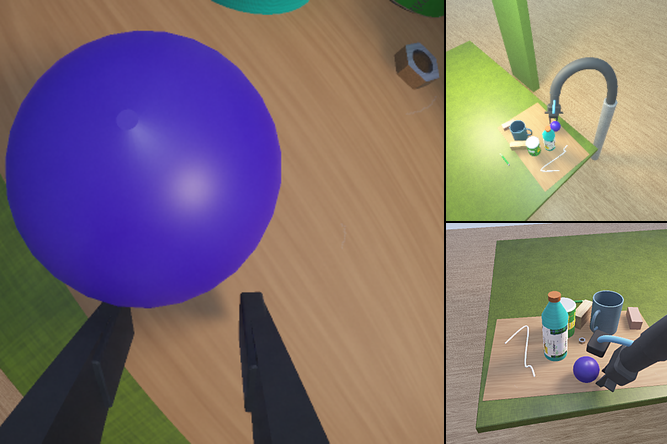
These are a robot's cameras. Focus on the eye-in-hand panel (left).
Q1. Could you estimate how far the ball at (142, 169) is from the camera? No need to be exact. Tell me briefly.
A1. 5 centimeters or so.

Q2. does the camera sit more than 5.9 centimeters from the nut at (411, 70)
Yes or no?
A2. yes

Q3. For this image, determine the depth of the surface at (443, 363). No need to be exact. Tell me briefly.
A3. Close to 13 centimeters.

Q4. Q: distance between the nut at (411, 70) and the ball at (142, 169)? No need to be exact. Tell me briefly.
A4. Roughly 14 centimeters.

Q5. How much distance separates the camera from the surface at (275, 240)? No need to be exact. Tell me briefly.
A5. Depth: 12 centimeters.

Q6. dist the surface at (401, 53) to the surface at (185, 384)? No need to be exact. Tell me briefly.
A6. roughly 17 centimeters

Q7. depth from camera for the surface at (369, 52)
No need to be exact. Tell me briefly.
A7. Close to 13 centimeters.

